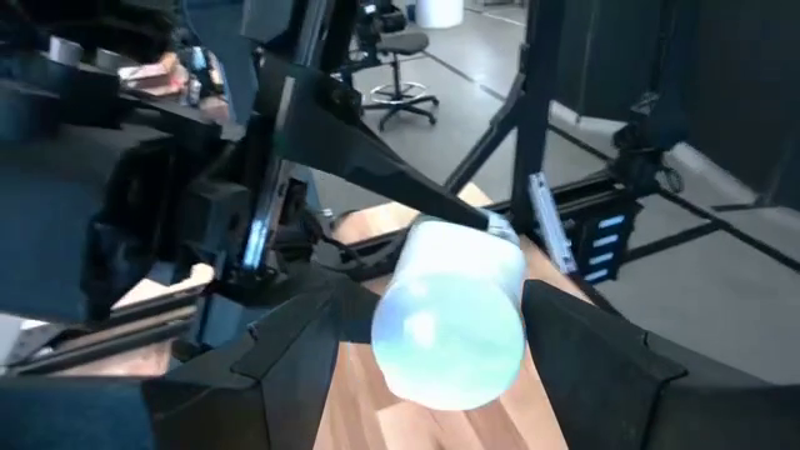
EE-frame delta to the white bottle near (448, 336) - 3 mm right, 12 mm down and 0 mm back.
